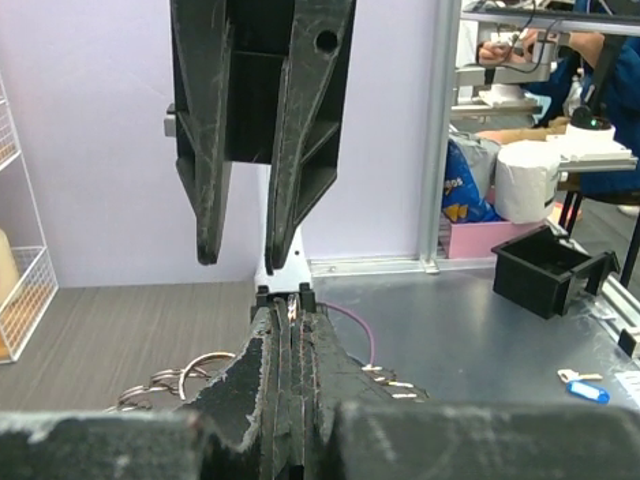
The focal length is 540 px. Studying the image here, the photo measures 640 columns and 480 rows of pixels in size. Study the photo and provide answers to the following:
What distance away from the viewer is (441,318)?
807 mm

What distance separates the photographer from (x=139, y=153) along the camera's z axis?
2.713 ft

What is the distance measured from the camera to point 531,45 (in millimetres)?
959

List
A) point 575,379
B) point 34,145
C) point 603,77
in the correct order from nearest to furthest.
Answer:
point 575,379, point 34,145, point 603,77

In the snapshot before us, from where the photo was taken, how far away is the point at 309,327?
126 millimetres

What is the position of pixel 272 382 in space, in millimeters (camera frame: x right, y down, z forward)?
(-8, 25, 93)

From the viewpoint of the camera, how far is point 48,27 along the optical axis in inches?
28.96

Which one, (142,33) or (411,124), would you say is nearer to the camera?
(142,33)

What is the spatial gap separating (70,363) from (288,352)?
71.5 cm

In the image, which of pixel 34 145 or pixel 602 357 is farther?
pixel 34 145

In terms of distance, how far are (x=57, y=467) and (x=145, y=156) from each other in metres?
0.851

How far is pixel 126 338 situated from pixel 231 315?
15.8cm

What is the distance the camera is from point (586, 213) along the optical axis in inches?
112.73

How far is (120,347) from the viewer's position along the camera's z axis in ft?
2.478

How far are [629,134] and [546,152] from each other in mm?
601

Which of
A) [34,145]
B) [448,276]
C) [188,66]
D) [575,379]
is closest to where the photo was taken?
[188,66]

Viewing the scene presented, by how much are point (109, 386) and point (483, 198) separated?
2.180ft

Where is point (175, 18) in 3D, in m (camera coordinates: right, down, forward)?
(-0.050, -0.077, 0.186)

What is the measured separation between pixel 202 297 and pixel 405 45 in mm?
503

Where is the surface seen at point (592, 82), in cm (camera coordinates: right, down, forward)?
(65.3, -37.7, 130.5)

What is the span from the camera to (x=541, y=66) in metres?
0.937

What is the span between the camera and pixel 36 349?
2.459 feet

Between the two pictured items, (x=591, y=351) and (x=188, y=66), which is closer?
(x=188, y=66)
